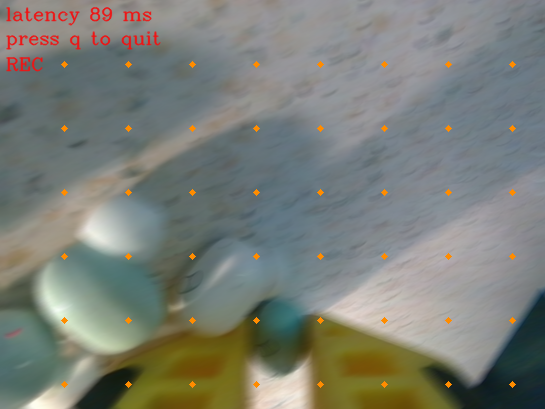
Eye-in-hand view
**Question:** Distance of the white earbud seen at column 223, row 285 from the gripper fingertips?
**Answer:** 35 mm

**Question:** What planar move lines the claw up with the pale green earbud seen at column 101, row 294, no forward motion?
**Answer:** 27 mm to the left; 38 mm up

